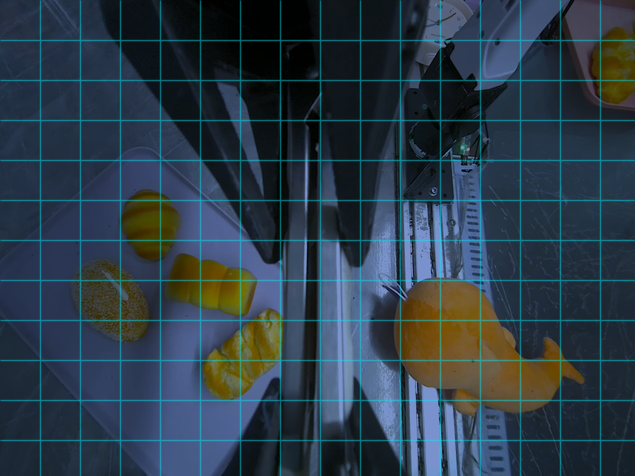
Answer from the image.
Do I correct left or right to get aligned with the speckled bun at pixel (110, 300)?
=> left
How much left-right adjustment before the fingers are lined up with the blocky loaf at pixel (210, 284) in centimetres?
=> 11.4 cm to the left
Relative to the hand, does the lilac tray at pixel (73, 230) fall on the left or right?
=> left
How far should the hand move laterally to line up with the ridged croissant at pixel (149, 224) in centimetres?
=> 20.5 cm to the left
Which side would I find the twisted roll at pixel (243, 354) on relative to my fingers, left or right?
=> left
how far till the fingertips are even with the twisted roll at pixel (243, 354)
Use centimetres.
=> 15.8 cm
